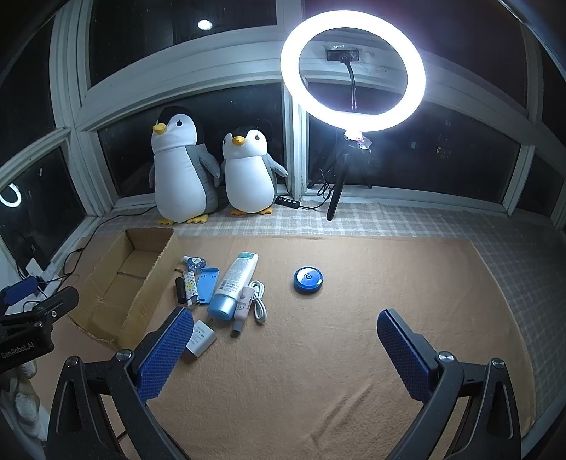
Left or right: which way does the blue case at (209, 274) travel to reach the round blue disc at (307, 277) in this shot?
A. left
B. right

B. right

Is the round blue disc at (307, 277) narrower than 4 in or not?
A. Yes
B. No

A. Yes

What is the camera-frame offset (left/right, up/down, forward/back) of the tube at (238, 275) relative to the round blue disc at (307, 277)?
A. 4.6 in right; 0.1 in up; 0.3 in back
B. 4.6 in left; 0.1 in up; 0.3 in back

B. 4.6 in left; 0.1 in up; 0.3 in back

